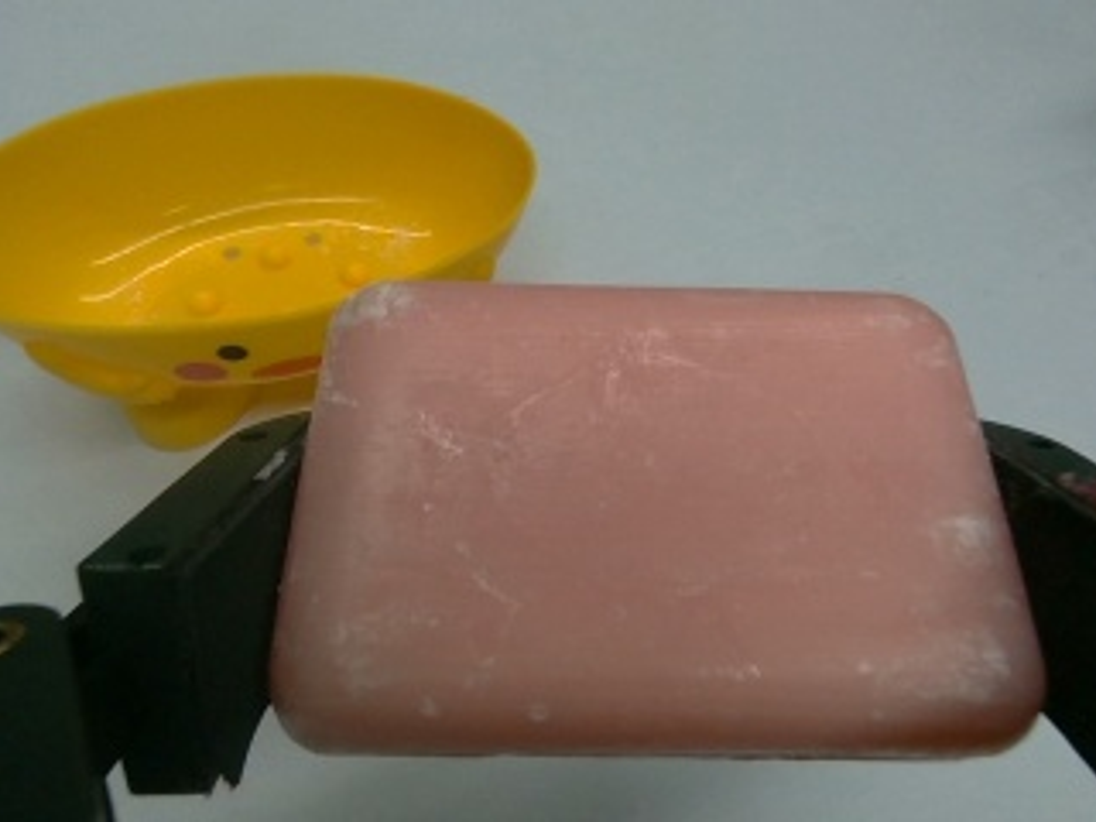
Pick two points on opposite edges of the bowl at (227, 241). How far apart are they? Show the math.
Actual size ≈ 11.5 cm
Edge pixels: (3, 331), (507, 126)
Size in the image = sqrt((507 - 3)^2 + (331 - 126)^2) = 544 px
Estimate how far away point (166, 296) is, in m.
0.18
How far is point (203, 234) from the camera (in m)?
0.19
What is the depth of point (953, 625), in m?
0.07
